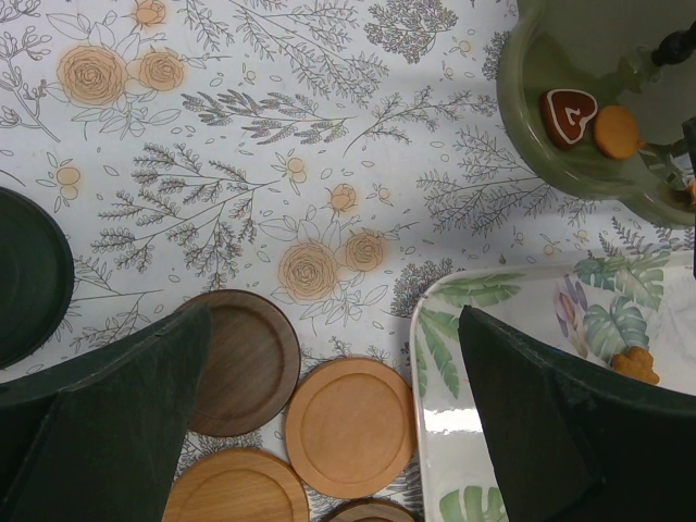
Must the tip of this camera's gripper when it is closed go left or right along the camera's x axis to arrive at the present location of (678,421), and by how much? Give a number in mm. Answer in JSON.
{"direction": "right", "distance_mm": 45}

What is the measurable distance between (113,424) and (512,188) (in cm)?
30.8

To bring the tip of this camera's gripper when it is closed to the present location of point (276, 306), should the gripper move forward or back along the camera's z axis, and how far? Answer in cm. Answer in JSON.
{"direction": "forward", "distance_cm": 12.7}

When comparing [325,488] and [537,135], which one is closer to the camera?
[325,488]

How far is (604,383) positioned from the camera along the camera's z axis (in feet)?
0.27

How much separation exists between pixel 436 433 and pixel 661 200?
0.26m

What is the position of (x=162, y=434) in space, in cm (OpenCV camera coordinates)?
(-4.6, 4.4, 11.1)

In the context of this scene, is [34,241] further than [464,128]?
No

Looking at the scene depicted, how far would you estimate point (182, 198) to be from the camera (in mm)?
269

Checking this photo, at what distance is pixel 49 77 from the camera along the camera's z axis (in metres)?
0.26

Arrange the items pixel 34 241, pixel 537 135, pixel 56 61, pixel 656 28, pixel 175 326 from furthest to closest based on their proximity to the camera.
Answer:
1. pixel 656 28
2. pixel 537 135
3. pixel 56 61
4. pixel 34 241
5. pixel 175 326

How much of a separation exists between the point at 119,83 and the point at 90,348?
0.17m

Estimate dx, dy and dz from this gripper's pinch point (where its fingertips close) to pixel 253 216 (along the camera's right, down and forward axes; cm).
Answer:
(-5.4, -4.9, 12.8)

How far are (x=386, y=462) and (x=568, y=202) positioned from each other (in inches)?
9.34

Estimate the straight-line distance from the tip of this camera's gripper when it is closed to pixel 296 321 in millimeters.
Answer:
133

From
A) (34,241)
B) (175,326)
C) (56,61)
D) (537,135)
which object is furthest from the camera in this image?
(537,135)

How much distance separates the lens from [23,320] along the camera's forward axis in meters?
0.23

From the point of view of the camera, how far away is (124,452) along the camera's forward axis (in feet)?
0.30

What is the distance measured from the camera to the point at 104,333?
0.25 m

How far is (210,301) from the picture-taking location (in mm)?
262

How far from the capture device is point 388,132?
11.93 inches

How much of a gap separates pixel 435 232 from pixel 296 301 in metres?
0.11

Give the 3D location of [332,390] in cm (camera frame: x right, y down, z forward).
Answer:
(-0.5, 8.1, 27.3)

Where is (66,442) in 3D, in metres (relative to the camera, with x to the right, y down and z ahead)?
(-0.047, 0.030, 0.072)

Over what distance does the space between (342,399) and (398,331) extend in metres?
0.06

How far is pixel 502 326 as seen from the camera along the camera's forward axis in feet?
0.40

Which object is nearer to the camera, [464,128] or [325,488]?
[325,488]
